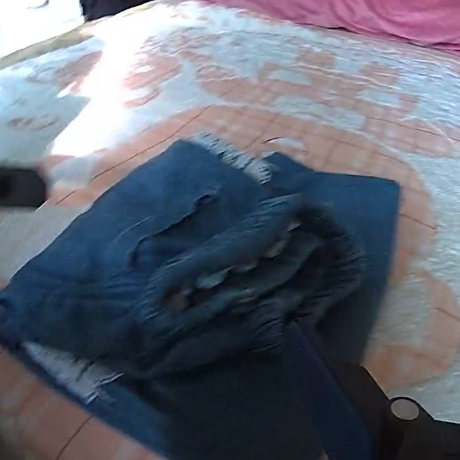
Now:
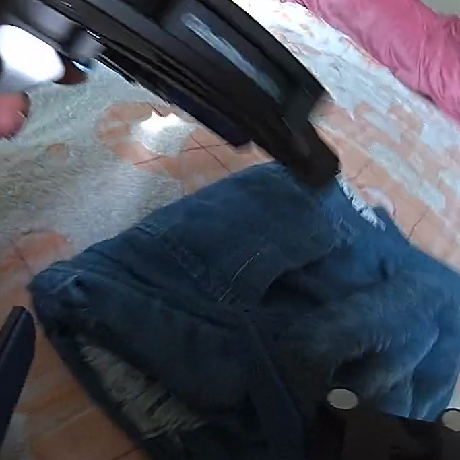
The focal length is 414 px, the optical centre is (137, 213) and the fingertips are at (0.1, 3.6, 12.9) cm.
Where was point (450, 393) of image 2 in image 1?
[374, 288]
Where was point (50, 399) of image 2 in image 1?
[24, 399]
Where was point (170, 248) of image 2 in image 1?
[65, 255]
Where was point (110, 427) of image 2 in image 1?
[70, 405]
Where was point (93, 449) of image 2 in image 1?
[63, 427]
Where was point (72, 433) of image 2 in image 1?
[45, 420]
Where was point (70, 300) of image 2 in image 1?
out of view
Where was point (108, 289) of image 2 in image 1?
[15, 300]
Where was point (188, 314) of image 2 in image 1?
[74, 298]
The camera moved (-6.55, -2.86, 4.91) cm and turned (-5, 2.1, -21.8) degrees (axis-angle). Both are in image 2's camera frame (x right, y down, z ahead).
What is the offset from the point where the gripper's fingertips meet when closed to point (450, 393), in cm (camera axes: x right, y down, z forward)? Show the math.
Same point in image 1: (374, 288)
Lens distortion: too large to triangulate
Depth ≈ 16.3 cm
Right of the camera ≈ 17.2 cm
Down from the camera ≈ 9.9 cm
Offset = (right, down, depth) − fingertips = (17.2, 9.9, 16.3) − (0.1, 3.6, 12.9) = (17.1, 6.3, 3.4) cm
Between the fingers? no
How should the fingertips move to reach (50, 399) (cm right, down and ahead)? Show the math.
Same point in image 1: (24, 399)
Lens distortion: large, but it has little effect on this depth
With the camera's turn undone = (24, 399) rotated by (5, -2.1, 21.8) degrees = (-42, 304)
Shift in y = 304 − 399 = -95 px
Pixels from centre = 304 − 213 = 91 px
Depth = (focal length × move down − pixels from centre × move ahead) ÷ shift = (414 × (-2.86) − 91 × 4.91) ÷ (-95) = (-1184.04 − 446.81) ÷ (-95) = -1630.85 ÷ (-95) = 17.2 cm
Right of the camera ≈ -4.0 cm
Down from the camera ≈ 8.4 cm
Offset = (right, down, depth) − fingertips = (-4.0, 8.4, 17.2) − (0.1, 3.6, 12.9) = (-4.1, 4.8, 4.3) cm
Between the fingers? no
